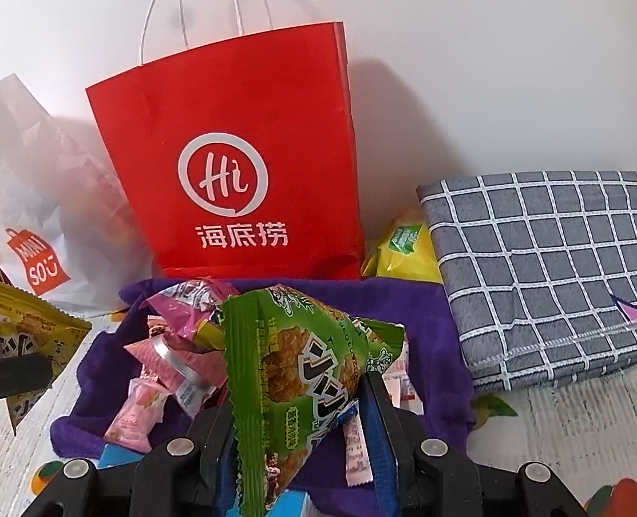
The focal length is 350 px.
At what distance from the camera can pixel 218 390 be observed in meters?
0.28

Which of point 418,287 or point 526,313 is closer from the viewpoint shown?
point 526,313

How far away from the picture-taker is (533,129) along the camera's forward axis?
14.08 inches

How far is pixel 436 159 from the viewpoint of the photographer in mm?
400

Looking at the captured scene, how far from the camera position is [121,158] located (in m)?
0.29

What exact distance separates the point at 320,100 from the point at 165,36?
24.2 centimetres

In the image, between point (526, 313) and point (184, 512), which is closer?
point (184, 512)

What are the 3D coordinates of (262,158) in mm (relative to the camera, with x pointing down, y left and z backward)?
(-83, 46, -281)

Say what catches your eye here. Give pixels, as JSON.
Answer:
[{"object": "fruit-print cover", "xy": [614, 473]}]

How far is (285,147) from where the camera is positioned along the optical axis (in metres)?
0.28

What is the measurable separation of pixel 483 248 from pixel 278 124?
0.23 metres

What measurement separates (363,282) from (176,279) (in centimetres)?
20.7

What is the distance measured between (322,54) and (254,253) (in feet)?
0.65

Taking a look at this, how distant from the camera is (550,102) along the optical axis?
333 millimetres

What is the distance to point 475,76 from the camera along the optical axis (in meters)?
0.34

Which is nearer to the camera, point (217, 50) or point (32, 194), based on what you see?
point (217, 50)

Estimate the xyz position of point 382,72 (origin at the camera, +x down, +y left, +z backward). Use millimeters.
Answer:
(-207, -71, -348)

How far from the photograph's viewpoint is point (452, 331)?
0.28m
